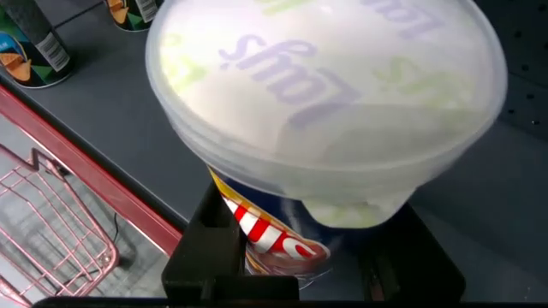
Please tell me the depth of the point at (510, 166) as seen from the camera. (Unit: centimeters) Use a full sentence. From the lens, the point at (510, 166) is about 28.3 cm away.
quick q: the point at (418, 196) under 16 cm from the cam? No.
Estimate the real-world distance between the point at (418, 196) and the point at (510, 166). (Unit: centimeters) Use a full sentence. Between the point at (418, 196) and the point at (510, 166), the distance is 11.1 cm.
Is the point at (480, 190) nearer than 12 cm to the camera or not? No.
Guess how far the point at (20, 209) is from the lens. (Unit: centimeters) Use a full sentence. Judging by eye, the point at (20, 209) is 109.5 cm from the camera.
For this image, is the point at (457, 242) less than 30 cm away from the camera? Yes.
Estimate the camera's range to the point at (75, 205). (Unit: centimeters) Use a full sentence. The z-distance from the camera to the point at (75, 205) is 111.6 cm.
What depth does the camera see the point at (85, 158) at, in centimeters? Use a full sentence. The image puts the point at (85, 158) at a depth of 26.7 cm.
